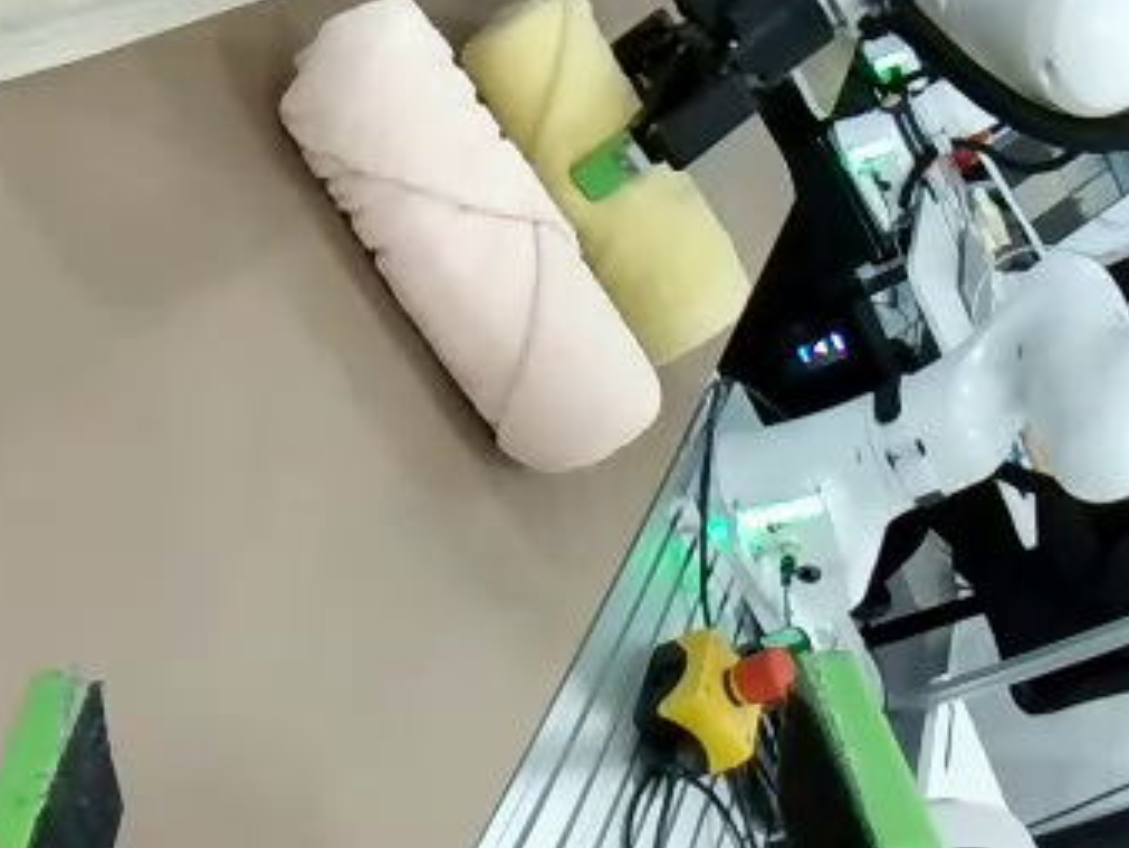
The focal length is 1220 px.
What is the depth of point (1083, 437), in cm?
83.7
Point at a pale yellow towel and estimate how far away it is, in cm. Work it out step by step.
Pixel: (658, 253)
Edge pixels: (512, 12), (709, 340)
Size in pixels = √((709 − 512)² + (340 − 12)²) = 383 px
Real size ≈ 20.9 cm
Depth = focal length × real size ÷ size in pixels = 1220 × 20.9 ÷ 383 = 66.6 cm
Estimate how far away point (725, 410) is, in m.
1.128
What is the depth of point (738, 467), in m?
1.062
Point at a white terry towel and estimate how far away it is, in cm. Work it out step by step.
Pixel: (474, 246)
Edge pixels: (325, 24), (611, 454)
Size in pixels = √((611 − 325)² + (454 − 24)²) = 516 px
Real size ≈ 21.2 cm
Depth = focal length × real size ÷ size in pixels = 1220 × 21.2 ÷ 516 = 50.1 cm
